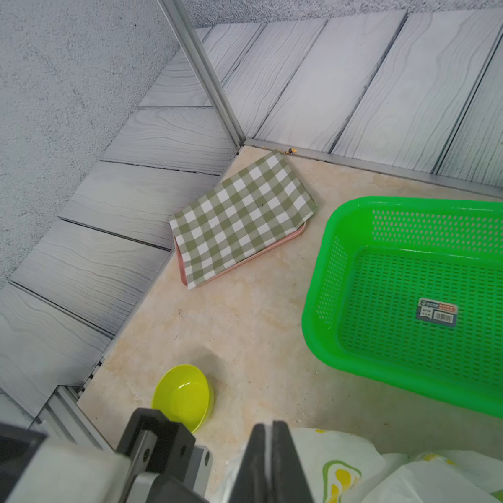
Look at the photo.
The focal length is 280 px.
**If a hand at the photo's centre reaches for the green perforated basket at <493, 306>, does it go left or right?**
Right.

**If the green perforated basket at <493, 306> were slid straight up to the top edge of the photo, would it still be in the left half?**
No.

